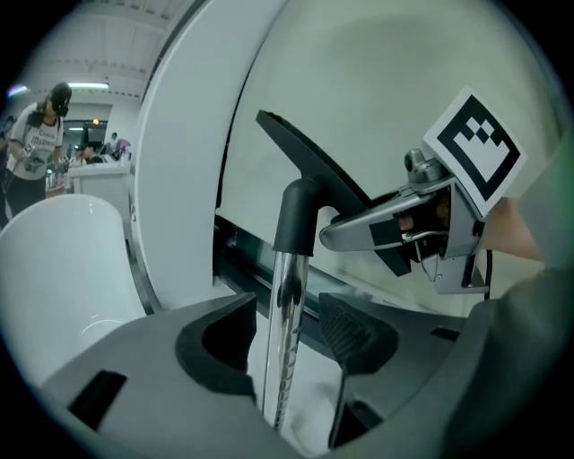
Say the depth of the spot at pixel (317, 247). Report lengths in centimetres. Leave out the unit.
18

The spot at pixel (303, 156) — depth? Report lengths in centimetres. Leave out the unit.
13

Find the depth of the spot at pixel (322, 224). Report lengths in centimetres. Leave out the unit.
17

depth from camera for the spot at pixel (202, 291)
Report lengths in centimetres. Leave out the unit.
40

